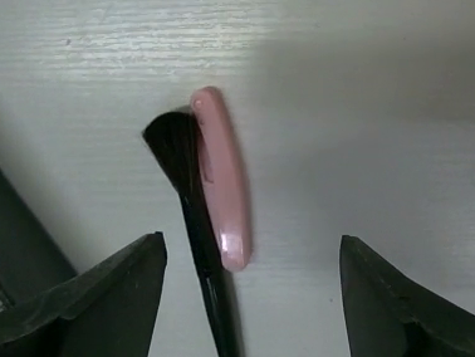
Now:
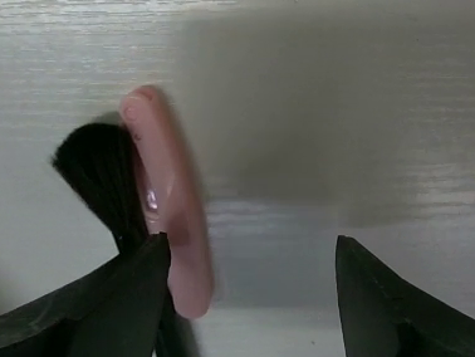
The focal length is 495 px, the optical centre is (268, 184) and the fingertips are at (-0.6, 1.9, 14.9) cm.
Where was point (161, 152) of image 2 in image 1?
[218, 135]
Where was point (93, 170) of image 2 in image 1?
[170, 145]
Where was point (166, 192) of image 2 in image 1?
[220, 167]
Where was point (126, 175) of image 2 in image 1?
[192, 151]
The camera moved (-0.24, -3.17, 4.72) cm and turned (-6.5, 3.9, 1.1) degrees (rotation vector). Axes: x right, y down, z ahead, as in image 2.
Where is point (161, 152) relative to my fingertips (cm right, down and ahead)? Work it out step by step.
Same point in image 1: (218, 135)
Lens distortion: small
Without the rotation = (218, 135) rotated by (6.5, -3.9, -1.1) degrees = (181, 78)
Disparity in y = 78 - 152 = -74 px
Pixels from centre = 78 - 184 = -106 px
Depth = (focal length * move down - pixels from centre * move ahead) / disparity = (495 * (-3.17) - (-106) * 4.72) / (-74) = (-1569.15 - (-500.32)) / (-74) = -1068.83 / (-74) = 14.4 cm
Right of the camera = (x - centre x) * depth / focal length = (161 - 268) * 14.4 / 495 = -3.1 cm
Down from the camera = (y - centre y) * depth / focal length = (152 - 184) * 14.4 / 495 = -0.9 cm
From the fingertips = (right, down, depth) - fingertips = (-3.1, -0.9, 14.4) - (-0.6, 1.9, 14.9) = (-2.5, -2.8, -0.5) cm
Is that point where the fingertips would close? no
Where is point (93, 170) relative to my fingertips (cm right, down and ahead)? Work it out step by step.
Same point in image 1: (170, 145)
Lens distortion: small
Without the rotation = (170, 145) rotated by (6.5, -3.9, -1.1) degrees = (131, 89)
Disparity in y = 89 - 170 = -81 px
Pixels from centre = 89 - 184 = -95 px
Depth = (focal length * move down - pixels from centre * move ahead) / disparity = (495 * (-3.17) - (-95) * 4.72) / (-81) = (-1569.15 - (-448.4)) / (-81) = -1120.75 / (-81) = 13.8 cm
Right of the camera = (x - centre x) * depth / focal length = (93 - 268) * 13.8 / 495 = -4.9 cm
Down from the camera = (y - centre y) * depth / focal length = (170 - 184) * 13.8 / 495 = -0.4 cm
From the fingertips = (right, down, depth) - fingertips = (-4.9, -0.4, 13.8) - (-0.6, 1.9, 14.9) = (-4.3, -2.3, -1.1) cm
Is that point where the fingertips would close? no
